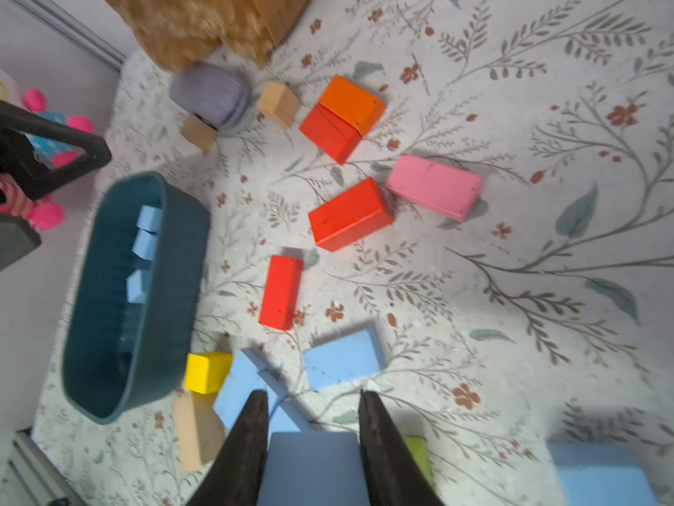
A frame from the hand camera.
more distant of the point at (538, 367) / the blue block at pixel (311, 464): the point at (538, 367)
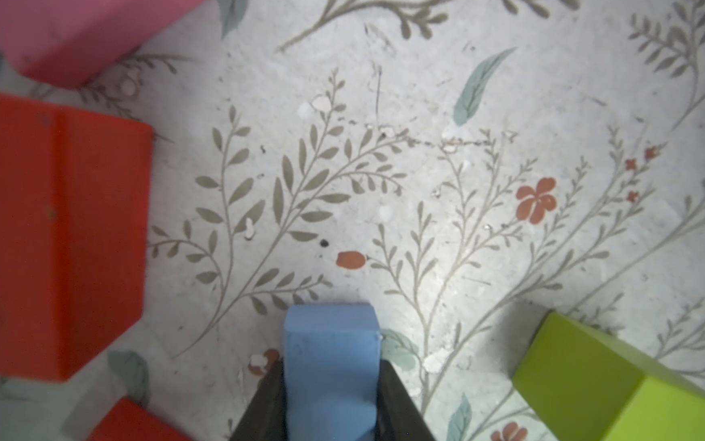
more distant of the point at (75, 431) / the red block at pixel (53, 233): the point at (75, 431)
